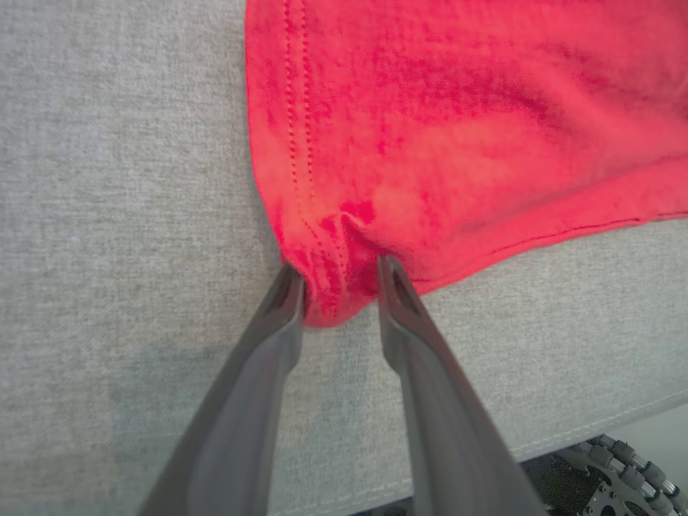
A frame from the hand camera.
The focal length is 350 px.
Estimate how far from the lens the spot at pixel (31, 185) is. About 8.9 centimeters.
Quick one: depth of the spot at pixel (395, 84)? About 11.4 centimeters.
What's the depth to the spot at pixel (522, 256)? About 14.4 centimeters.
